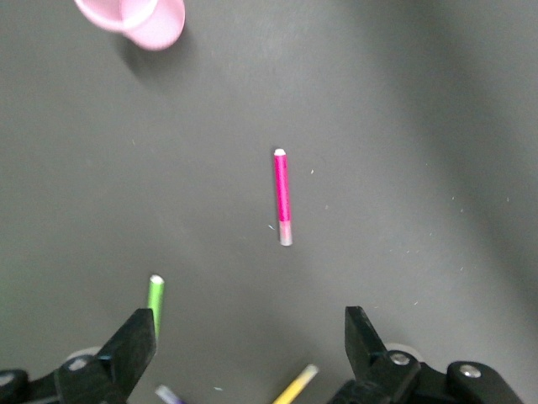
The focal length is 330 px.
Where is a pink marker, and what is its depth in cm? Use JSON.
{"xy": [281, 159], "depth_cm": 43.3}
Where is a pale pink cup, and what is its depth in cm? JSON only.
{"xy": [152, 23], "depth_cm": 33.8}
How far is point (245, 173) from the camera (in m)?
0.448
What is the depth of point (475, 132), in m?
0.429
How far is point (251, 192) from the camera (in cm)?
45.4
